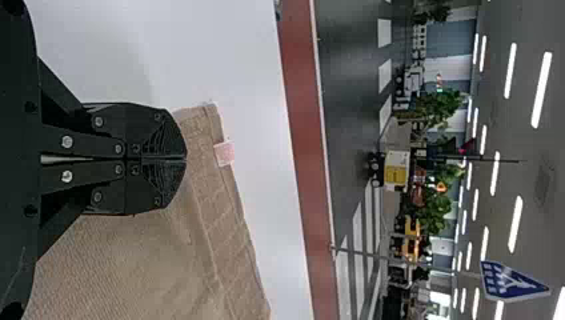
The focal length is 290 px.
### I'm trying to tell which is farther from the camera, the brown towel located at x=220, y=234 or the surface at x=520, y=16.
the surface at x=520, y=16

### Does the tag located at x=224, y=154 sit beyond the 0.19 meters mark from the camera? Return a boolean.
true

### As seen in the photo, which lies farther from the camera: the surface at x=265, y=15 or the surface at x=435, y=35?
the surface at x=435, y=35

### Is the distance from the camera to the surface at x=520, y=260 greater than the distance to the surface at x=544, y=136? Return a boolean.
true

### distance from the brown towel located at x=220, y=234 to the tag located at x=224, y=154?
0.09 meters

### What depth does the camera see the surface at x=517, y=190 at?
5.77 meters

